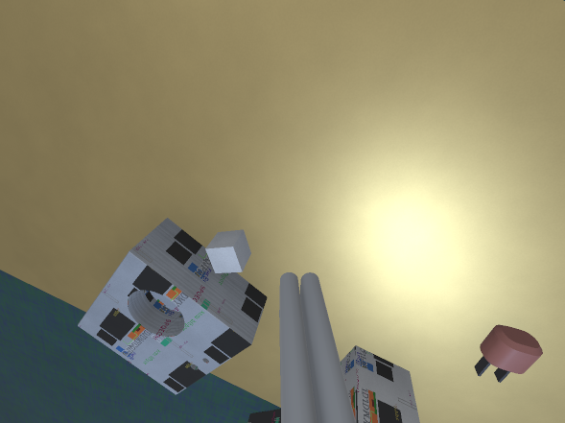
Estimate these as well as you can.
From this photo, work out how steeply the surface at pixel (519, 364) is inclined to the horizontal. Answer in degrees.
2

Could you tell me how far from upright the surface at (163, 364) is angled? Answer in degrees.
90

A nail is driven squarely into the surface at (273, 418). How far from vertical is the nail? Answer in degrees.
90

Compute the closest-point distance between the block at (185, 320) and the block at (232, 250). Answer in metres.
0.007

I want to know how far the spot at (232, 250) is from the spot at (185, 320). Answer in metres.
0.057

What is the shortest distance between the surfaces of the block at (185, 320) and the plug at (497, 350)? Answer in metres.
0.145

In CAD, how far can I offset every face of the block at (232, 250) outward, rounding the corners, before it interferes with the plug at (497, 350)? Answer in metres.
0.161

